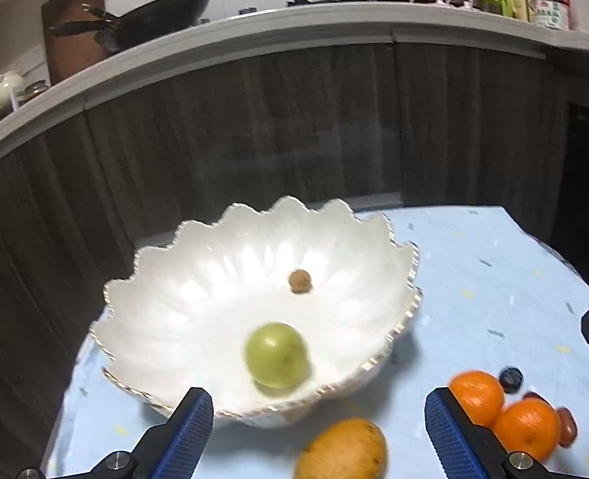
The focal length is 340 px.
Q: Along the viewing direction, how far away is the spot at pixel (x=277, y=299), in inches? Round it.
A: about 14 inches
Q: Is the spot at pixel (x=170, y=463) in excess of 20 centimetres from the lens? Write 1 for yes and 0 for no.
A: 0
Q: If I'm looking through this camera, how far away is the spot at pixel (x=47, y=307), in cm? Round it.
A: about 76 centimetres
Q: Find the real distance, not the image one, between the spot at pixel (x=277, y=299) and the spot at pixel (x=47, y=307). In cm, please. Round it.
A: about 80 centimetres
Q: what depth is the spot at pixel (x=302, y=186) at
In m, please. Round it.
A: about 0.67 metres
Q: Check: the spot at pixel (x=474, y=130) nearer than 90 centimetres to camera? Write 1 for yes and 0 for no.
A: 1
